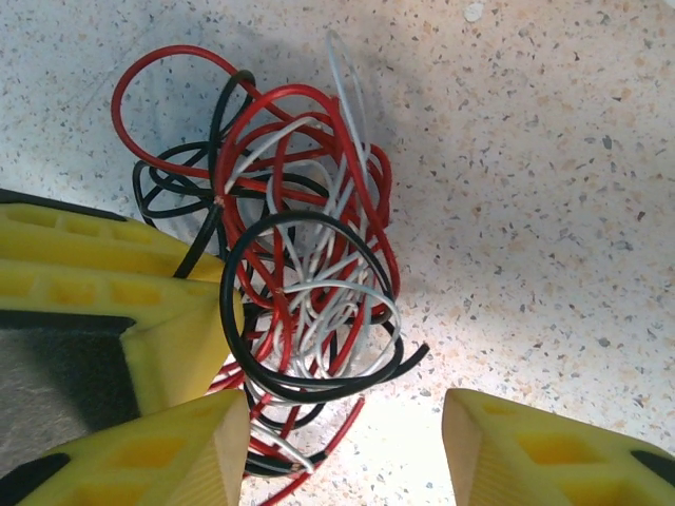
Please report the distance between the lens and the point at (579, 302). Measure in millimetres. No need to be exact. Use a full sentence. In this image, the depth of the point at (579, 302) is roughly 155 mm.
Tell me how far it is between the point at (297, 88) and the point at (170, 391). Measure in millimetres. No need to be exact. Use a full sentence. A straight line from the point at (297, 88) to the point at (170, 391) would be 99 mm long.
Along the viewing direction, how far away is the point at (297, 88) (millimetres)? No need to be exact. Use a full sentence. The point at (297, 88) lies at roughly 134 mm from the camera.
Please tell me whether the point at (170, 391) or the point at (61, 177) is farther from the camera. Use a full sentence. Comparing how far the point at (170, 391) and the point at (61, 177) are from the camera, the farther is the point at (61, 177).
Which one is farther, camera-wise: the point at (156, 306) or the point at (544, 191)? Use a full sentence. Comparing the point at (156, 306) with the point at (544, 191), the object at greater depth is the point at (544, 191).
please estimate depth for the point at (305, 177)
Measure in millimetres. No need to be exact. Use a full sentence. The point at (305, 177) has a depth from the camera of 171 mm.
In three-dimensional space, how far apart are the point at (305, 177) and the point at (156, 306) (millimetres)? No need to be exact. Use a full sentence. The distance separating the point at (305, 177) and the point at (156, 306) is roughly 98 mm.
